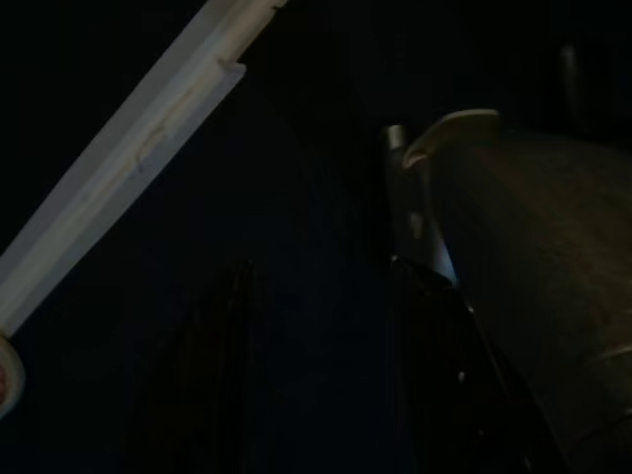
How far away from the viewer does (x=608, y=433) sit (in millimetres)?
104

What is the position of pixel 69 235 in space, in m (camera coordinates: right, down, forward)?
(-0.297, -0.002, 0.618)

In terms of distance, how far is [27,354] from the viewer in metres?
0.67

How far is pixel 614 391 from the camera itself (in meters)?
0.11

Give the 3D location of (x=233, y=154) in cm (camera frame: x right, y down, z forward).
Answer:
(-9.7, -9.7, 60.8)

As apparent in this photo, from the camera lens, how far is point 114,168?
59.5 cm

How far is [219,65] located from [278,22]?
81 mm

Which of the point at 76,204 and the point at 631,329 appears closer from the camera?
the point at 631,329

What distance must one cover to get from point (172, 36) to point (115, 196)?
0.20 m

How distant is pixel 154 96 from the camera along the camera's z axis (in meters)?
0.57

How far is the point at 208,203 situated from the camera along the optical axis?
622 mm

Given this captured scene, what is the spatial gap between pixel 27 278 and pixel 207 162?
0.883 ft

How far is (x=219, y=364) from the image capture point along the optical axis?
7.7 centimetres

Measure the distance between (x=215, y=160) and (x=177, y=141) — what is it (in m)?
0.05

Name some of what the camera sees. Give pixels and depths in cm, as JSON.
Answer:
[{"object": "white strip", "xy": [131, 155], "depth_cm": 59.2}]

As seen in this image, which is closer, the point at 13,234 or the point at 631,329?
the point at 631,329

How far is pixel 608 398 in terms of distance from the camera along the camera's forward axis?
106mm
